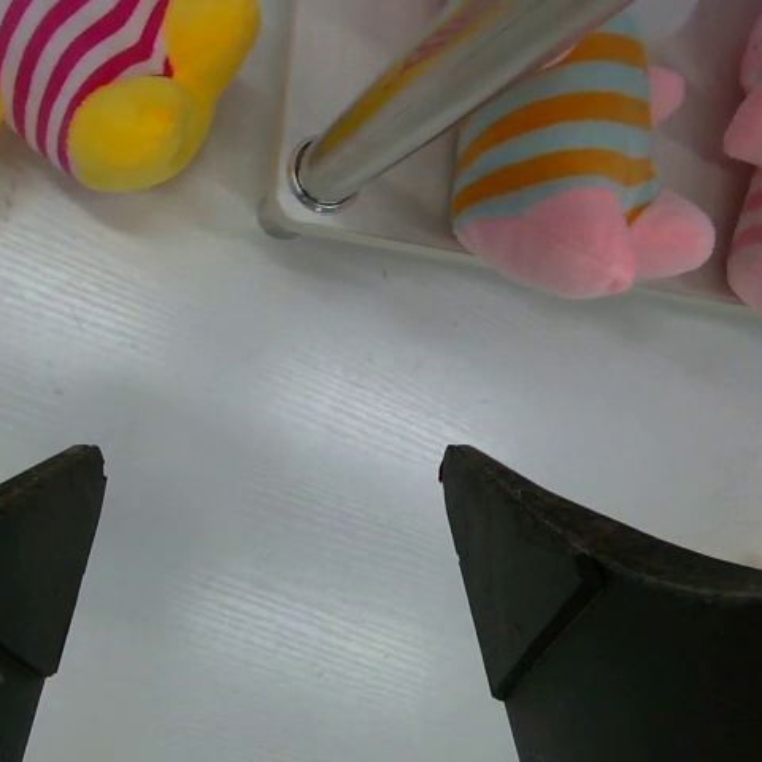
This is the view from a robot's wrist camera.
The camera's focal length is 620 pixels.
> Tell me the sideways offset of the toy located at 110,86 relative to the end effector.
Probably 58 mm left.
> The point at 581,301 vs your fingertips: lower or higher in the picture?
The point at 581,301 is higher in the picture.
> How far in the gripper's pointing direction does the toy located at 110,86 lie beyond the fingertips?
Still 136 mm.
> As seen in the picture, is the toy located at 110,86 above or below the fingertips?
In the picture, the toy located at 110,86 is above the fingertips.
